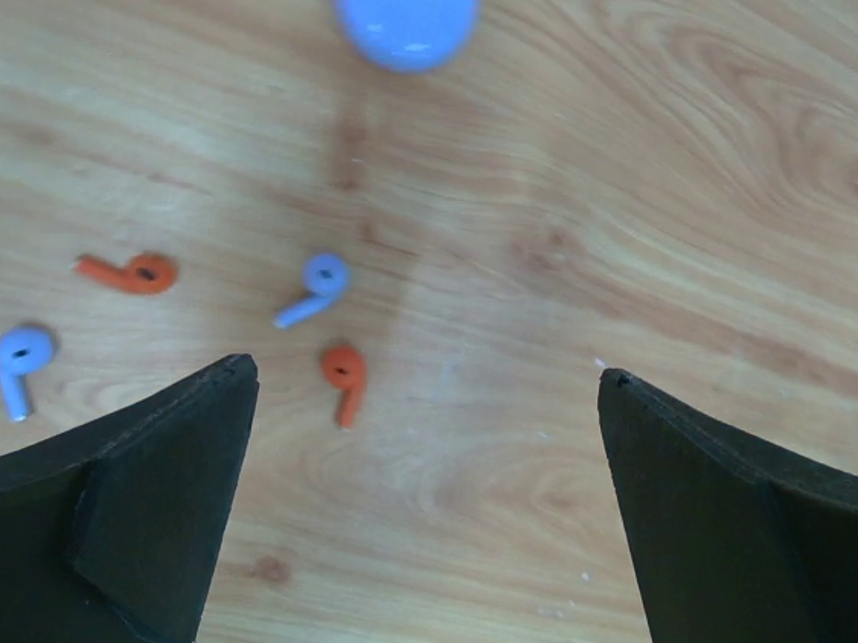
Operator: is the gripper right of the orange-red earbud at (343, 363)
(yes/no)
Robot: yes
Operator: The lavender earbud at (25, 351), left or right of the fingertips, and how much? No need to be exact.
Robot: 137 mm to the left, more or less.
Operator: Along the tool's pointing axis, how far past the tip is the orange-red earbud at (343, 363)? No need to be exact.
Robot: 46 mm more.
Operator: Distance the end effector must still advance to draw level with the lavender earbud at (25, 351)? No need to be exact.
Robot: That'd be 32 mm.
